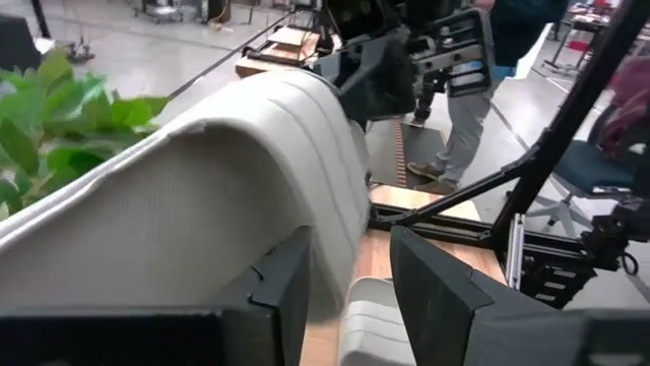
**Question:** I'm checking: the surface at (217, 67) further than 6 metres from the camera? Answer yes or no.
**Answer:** No.

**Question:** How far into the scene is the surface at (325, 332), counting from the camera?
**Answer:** I'd estimate 38.1 centimetres.

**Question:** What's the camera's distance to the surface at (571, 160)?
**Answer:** 212.1 centimetres.

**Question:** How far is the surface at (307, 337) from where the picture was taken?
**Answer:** Maybe 37.1 centimetres.

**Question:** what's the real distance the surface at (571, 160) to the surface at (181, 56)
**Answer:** About 463.9 centimetres, straight-line.

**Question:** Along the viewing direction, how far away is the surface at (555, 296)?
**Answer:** It's roughly 77.9 centimetres from the lens.

